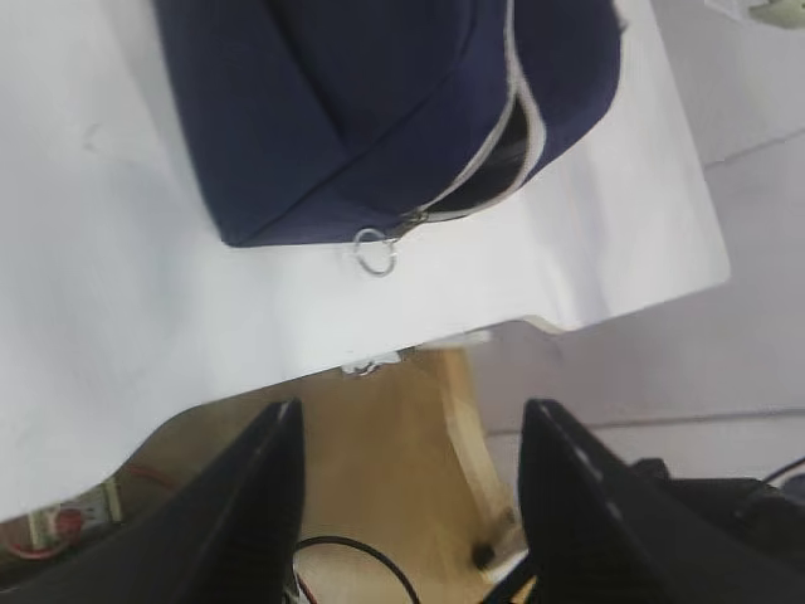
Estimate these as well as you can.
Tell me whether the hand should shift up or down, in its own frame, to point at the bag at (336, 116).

up

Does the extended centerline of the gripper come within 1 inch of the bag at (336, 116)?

nope

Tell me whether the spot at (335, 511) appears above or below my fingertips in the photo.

below

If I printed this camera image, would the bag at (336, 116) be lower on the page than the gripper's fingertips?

nope

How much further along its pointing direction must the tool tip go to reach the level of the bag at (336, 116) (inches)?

8.5 inches

